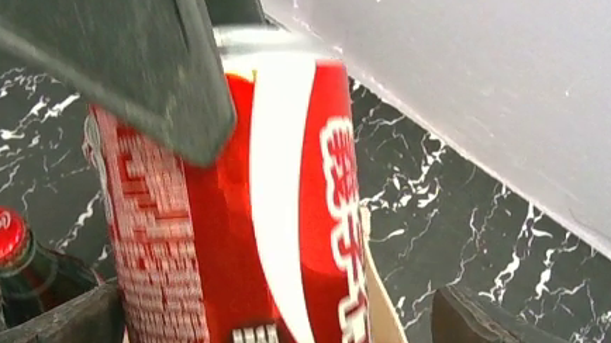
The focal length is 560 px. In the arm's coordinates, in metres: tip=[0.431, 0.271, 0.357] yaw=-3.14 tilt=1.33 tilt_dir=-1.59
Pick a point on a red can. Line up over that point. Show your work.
Red can: at (259, 270)
Where the gripper would land: (279, 295)
Offset right in the picture ≈ -0.007 m
Offset up in the picture ≈ -0.004 m
Picture right, in the arm's axes = (cos(yaw), sin(yaw)) = (cos(-3.14), sin(-3.14)) = (-1.000, -0.002)
Picture up, in the arm's axes = (-sin(yaw), cos(yaw)) = (0.002, -1.000)
Move = offset right * picture right + offset up * picture up = -0.007 * (-1.000, -0.002) + (-0.004) * (0.002, -1.000) = (0.007, 0.004) m
Goal = tip + move = (0.431, 0.271) + (0.007, 0.004) = (0.438, 0.275) m
Length of the move = sqrt(0.007^2 + 0.004^2) = 0.008 m
Lined up before the move (within 0.02 m)? 0.008 < 0.02, so yes
